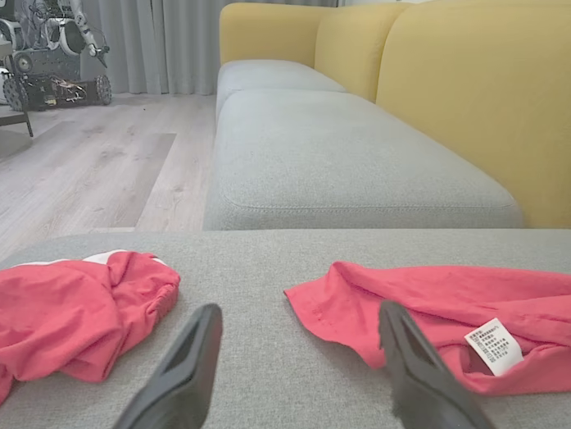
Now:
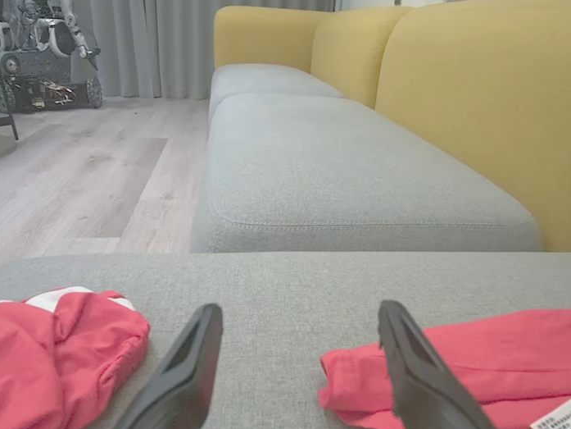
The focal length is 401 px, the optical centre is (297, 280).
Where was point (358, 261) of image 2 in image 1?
[349, 234]
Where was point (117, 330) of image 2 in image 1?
[155, 279]
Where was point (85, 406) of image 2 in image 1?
[137, 329]
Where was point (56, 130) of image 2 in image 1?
[69, 127]
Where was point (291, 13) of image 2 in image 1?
[295, 9]
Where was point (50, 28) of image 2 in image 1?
[60, 27]
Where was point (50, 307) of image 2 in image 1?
[103, 262]
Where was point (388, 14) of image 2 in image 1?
[388, 10]
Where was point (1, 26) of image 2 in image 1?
[12, 26]
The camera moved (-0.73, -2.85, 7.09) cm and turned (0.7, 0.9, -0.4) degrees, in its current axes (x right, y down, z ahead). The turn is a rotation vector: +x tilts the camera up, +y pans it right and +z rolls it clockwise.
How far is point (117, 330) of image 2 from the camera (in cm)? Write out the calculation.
Match in image 1: (155, 279)
Lens distortion: small
With the camera's turn undone = (155, 279) rotated by (-0.7, -0.9, 0.4) degrees = (148, 283)
Disparity in y = 283 − 330 = -47 px
Pixels from centre = 283 − 280 = 3 px
Depth = (focal length × move down − pixels from centre × move ahead) ÷ disparity = (401 × (-2.85) − 3 × 7.09) ÷ (-47) = (-1142.85 − 21.27) ÷ (-47) = -1164.12 ÷ (-47) = 24.8 cm
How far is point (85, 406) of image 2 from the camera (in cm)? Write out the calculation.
Match in image 1: (137, 329)
Lens distortion: small
With the camera's turn undone = (137, 329) rotated by (-0.7, -0.9, 0.4) degrees = (129, 333)
Disparity in y = 333 − 406 = -73 px
Pixels from centre = 333 − 280 = 53 px
Depth = (focal length × move down − pixels from centre × move ahead) ÷ disparity = (401 × (-2.85) − 53 × 7.09) ÷ (-73) = (-1142.85 − 375.77) ÷ (-73) = -1518.62 ÷ (-73) = 20.8 cm
